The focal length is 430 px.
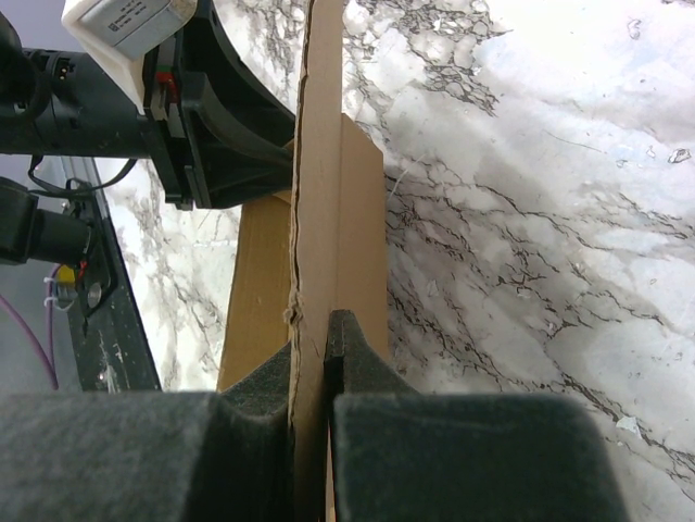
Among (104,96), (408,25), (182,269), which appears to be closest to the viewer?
(104,96)

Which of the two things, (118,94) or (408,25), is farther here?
(408,25)

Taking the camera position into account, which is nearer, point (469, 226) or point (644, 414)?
point (644, 414)

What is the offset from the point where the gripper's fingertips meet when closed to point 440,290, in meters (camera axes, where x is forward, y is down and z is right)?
(0.120, -0.001, 0.064)

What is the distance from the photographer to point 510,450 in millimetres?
31

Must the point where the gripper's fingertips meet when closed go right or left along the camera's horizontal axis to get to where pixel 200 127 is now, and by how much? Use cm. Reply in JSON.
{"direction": "left", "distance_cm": 7.1}

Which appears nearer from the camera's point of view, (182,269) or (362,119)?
(362,119)

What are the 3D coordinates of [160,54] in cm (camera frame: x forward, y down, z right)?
(20.3, -10.0, -9.1)

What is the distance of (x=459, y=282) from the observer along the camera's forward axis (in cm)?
26.2

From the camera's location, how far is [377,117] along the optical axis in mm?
323

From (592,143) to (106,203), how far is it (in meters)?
0.560

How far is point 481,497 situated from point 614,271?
0.742 feet

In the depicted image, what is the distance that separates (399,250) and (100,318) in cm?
40.3

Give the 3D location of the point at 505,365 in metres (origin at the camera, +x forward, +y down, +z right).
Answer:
(0.238, 0.057, 0.087)

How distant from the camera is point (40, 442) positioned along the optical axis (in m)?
0.032

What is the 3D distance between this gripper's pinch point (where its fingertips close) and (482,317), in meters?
0.133

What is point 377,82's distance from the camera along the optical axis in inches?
12.99

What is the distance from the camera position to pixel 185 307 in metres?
0.417

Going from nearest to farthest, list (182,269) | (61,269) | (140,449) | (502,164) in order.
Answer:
1. (140,449)
2. (502,164)
3. (182,269)
4. (61,269)

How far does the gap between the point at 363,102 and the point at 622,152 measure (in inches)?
7.34

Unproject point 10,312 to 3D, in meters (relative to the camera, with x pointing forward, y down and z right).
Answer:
(0.644, 0.076, -0.517)

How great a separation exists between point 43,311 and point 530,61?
67.2cm

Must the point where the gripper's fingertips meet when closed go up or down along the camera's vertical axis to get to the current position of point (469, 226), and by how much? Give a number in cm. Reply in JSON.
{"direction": "up", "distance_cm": 4.1}

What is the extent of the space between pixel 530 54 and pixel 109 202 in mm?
520

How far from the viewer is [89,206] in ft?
1.870

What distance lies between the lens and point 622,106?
22.8 cm

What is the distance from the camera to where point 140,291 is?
470 millimetres
